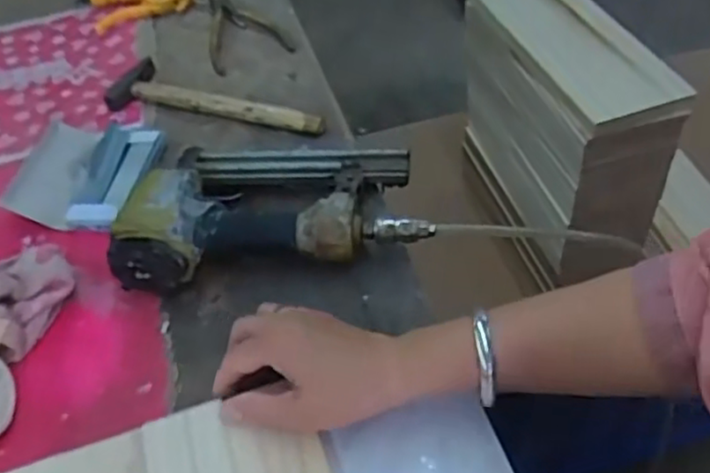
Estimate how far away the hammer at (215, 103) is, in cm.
70.7
